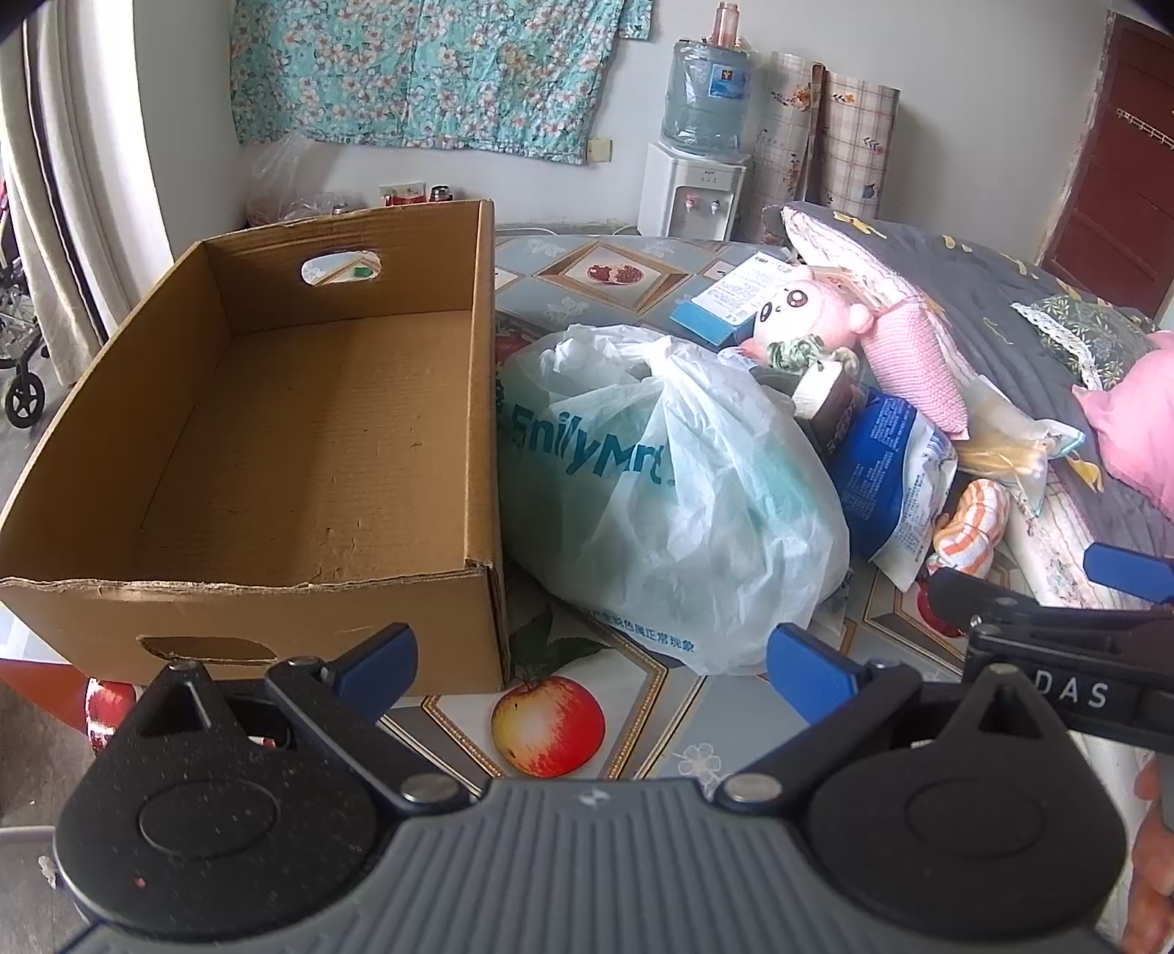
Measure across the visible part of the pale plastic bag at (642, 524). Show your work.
Real size ≈ 15.0 cm
Endpoints: (592, 611), (734, 367)
Apparent size = √((734 − 592)² + (611 − 367)²) = 282 px
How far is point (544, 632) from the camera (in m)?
0.30
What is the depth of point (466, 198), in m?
1.68
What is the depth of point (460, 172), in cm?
160.0
